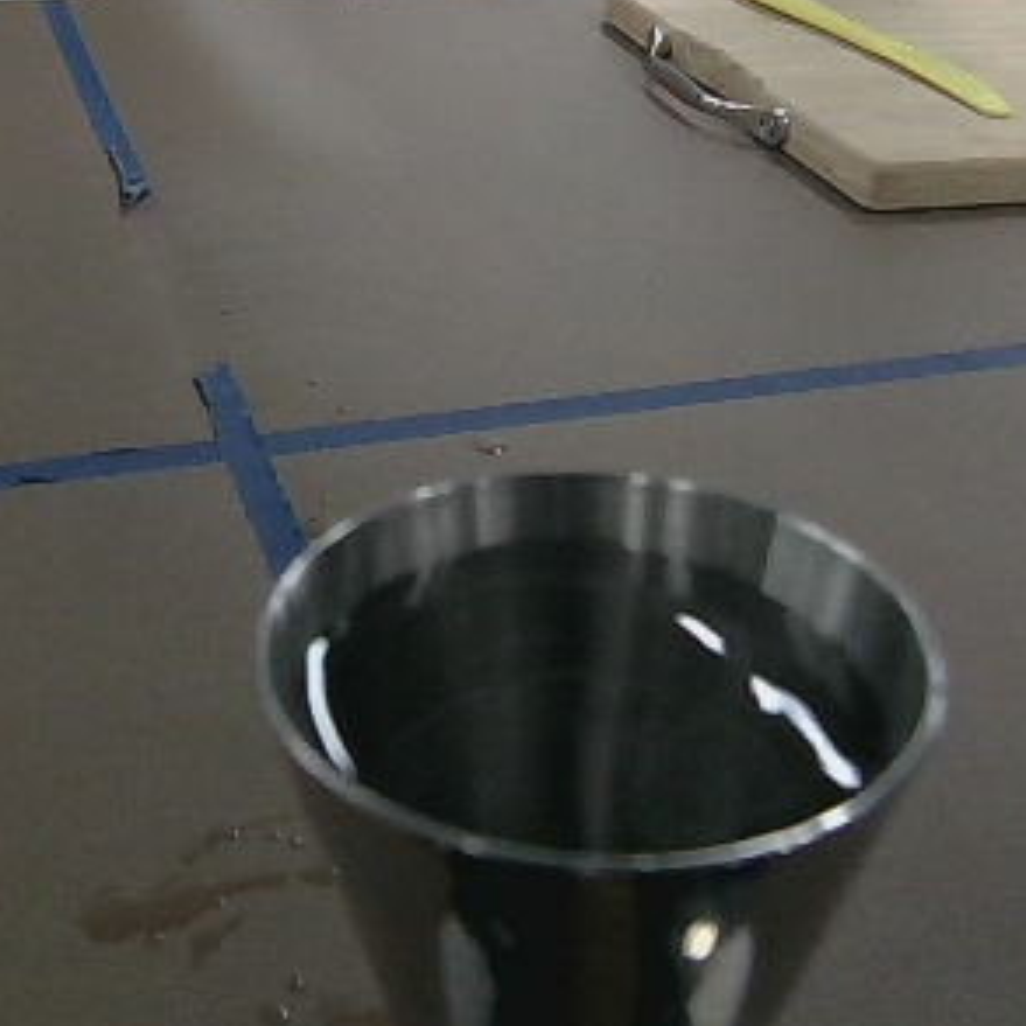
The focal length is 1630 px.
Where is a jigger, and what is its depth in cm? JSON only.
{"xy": [604, 723], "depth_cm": 18.6}
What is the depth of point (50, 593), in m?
0.324
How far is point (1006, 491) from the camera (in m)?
0.381
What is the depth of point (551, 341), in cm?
43.9
